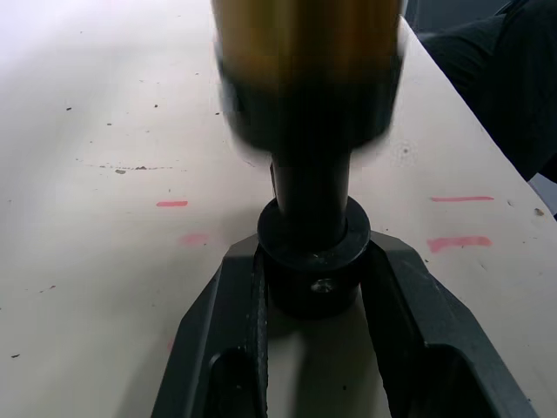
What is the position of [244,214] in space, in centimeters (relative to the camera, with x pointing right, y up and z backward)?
(-1.2, -0.2, -11.9)

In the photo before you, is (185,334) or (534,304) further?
(534,304)

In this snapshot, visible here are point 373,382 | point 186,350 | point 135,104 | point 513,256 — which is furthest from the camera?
point 135,104

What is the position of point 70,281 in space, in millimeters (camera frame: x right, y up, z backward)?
(-62, -22, -101)

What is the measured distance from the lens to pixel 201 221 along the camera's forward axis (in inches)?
4.60

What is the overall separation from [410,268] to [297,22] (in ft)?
0.168

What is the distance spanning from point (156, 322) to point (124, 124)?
0.351 feet

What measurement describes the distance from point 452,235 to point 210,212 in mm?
82

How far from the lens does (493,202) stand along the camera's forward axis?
0.120 metres

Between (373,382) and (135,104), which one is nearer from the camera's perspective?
(373,382)

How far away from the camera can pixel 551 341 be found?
0.086 meters

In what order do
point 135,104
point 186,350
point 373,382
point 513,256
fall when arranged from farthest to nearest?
point 135,104
point 513,256
point 373,382
point 186,350

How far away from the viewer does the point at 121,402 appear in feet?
0.256

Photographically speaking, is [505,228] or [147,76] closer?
[505,228]

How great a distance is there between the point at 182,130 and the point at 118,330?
0.095 m

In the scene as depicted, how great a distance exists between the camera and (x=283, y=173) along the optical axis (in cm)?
6.6

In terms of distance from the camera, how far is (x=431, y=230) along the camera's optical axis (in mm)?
113

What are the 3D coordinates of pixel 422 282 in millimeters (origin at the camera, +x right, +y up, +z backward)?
(28, -14, -67)

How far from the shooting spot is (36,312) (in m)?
0.095

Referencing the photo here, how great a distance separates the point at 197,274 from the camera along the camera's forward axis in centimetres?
10.2

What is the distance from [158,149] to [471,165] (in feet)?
0.419

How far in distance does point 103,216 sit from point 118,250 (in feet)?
0.060

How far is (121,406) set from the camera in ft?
0.255
